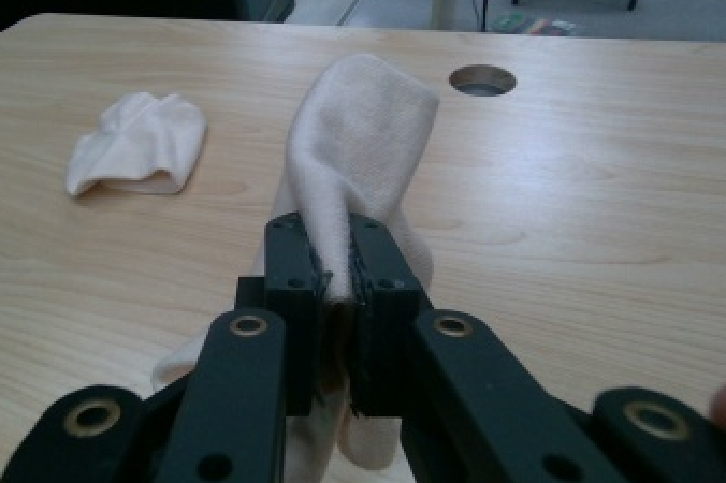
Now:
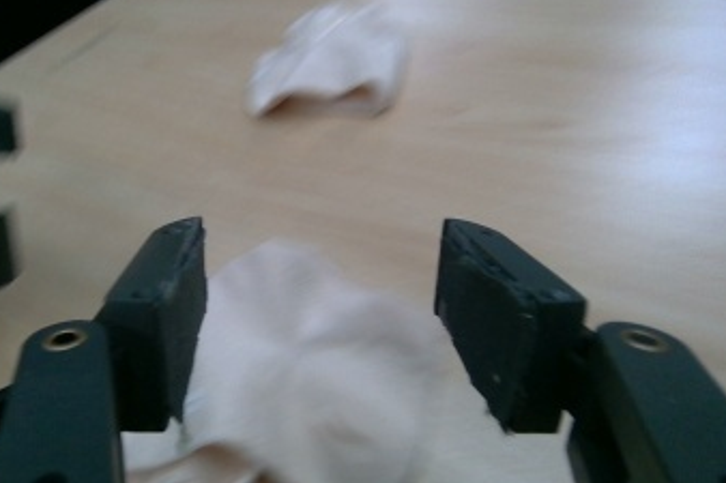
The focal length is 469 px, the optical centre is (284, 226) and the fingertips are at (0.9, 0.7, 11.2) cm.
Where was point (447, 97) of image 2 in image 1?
[235, 175]
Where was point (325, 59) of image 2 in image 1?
[129, 147]
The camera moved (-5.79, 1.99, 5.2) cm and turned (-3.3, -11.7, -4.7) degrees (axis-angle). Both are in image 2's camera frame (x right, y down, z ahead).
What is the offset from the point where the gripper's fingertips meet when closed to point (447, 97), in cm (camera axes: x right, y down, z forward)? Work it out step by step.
In image 1: (235, 175)
Lens distortion: small
Without the rotation = (235, 175) rotated by (3.3, 11.7, 4.7) degrees = (337, 147)
Disparity in x = 337 - 447 = -110 px
Pixels from centre = 337 - 284 = 53 px
Depth = (focal length · move right - pixels from centre · move ahead) / disparity = (469 · (-5.79) - 53 · 5.2) / (-110) = (-2715.51 - 275.6) / (-110) = -2991.11 / (-110) = 27.2 cm
Right of the camera = (x - centre x) · depth / focal length = (447 - 284) · 27.2 / 469 = 9.5 cm
Down from the camera = (y - centre y) · depth / focal length = (97 - 226) · 27.2 / 469 = -7.5 cm
From the fingertips = (right, down, depth) - fingertips = (9.5, -7.5, 27.2) - (0.9, 0.7, 11.2) = (8.6, -8.2, 16.0) cm
If I closed now, would that point be between the fingertips? no
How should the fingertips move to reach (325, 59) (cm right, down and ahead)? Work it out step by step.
In image 1: (129, 147)
Lens distortion: small
Without the rotation = (129, 147) rotated by (3.3, 11.7, 4.7) degrees = (236, 115)
Disparity in x = 236 - 325 = -89 px
Pixels from centre = 236 - 284 = -48 px
Depth = (focal length · move right - pixels from centre · move ahead) / disparity = (469 · (-5.79) - (-48) · 5.2) / (-89) = (-2715.51 - (-249.6)) / (-89) = -2465.91 / (-89) = 27.7 cm
Right of the camera = (x - centre x) · depth / focal length = (325 - 284) · 27.7 / 469 = 2.4 cm
Down from the camera = (y - centre y) · depth / focal length = (59 - 226) · 27.7 / 469 = -9.9 cm
From the fingertips = (right, down, depth) - fingertips = (2.4, -9.9, 27.7) - (0.9, 0.7, 11.2) = (1.5, -10.6, 16.5) cm
If I closed now, would that point be between the fingertips? no
